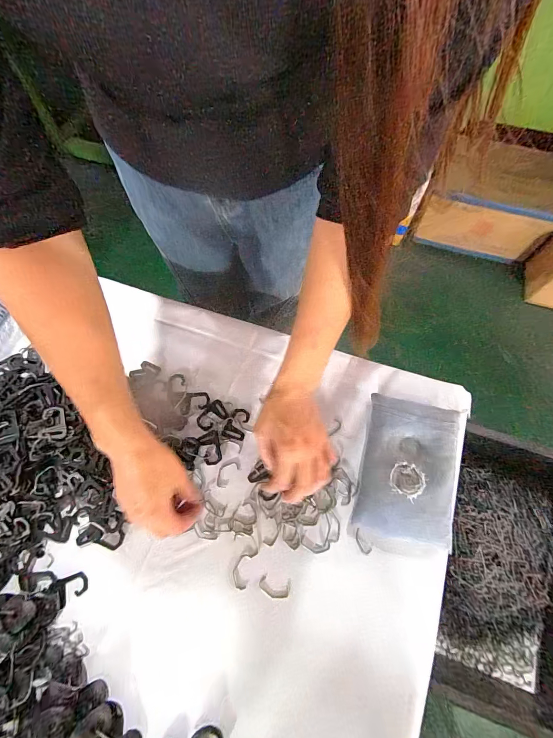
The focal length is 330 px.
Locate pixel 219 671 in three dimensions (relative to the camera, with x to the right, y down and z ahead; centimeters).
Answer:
(-6.1, 32.6, 35.6)

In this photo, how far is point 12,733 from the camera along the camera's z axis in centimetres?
33.5

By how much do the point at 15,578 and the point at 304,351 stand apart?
1.399 feet

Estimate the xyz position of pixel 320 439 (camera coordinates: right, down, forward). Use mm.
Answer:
(48, 78, 366)

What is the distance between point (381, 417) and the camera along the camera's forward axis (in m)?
0.42

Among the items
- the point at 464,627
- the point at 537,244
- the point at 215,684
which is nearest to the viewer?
the point at 215,684

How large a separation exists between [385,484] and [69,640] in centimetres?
39.5

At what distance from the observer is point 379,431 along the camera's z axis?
415 mm

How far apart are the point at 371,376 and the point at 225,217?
0.28 metres

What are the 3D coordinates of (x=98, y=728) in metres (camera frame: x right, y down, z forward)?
(-0.180, 0.364, 0.335)

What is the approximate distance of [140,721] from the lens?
1.126ft

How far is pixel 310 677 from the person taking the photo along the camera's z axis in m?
0.35

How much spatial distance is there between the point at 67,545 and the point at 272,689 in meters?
0.28

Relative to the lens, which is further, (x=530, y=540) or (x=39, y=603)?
(x=530, y=540)

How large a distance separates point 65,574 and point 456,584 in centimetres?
51.3

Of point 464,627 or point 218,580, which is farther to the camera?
point 464,627

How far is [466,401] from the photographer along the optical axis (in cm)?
45.5

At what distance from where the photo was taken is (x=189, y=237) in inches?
18.62

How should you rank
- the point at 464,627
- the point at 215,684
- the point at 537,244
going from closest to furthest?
1. the point at 215,684
2. the point at 464,627
3. the point at 537,244

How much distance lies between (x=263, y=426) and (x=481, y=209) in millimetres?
1369

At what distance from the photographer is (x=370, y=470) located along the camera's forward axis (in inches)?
15.80

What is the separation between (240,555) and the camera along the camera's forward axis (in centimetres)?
39.3

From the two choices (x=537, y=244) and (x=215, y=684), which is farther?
(x=537, y=244)
